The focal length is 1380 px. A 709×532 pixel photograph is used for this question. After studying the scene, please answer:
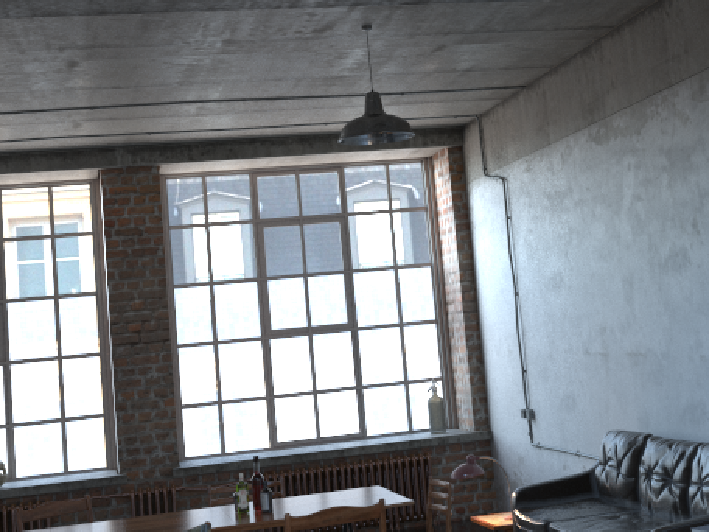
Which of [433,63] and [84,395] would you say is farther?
[84,395]

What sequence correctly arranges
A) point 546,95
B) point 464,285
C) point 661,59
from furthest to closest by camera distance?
1. point 464,285
2. point 546,95
3. point 661,59

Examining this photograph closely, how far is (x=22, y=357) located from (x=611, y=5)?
24.5ft

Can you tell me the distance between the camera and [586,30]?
9.74m

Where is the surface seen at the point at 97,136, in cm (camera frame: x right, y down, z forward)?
(-231, -118, 1258)

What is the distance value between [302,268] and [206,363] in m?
1.37

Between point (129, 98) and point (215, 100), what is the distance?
2.41 ft

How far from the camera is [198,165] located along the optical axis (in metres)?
13.8

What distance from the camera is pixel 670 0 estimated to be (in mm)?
8746

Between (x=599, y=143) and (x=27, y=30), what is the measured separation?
14.0 feet

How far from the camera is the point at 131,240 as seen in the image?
13425 millimetres

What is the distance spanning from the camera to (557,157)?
11.2 metres

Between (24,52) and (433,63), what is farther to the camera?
(433,63)

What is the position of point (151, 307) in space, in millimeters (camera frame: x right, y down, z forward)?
(-1919, 378, 13420)

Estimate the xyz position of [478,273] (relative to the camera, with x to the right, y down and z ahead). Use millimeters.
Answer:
(1244, 69, 13866)

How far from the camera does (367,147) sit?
13.8 meters

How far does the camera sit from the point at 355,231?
14.6 meters

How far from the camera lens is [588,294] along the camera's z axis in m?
10.8

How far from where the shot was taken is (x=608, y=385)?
34.5ft

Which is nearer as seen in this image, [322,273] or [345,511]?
[345,511]

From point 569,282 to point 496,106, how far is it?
2294mm

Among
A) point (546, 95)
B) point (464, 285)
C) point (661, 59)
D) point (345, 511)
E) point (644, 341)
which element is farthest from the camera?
point (464, 285)

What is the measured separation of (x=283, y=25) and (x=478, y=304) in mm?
5740
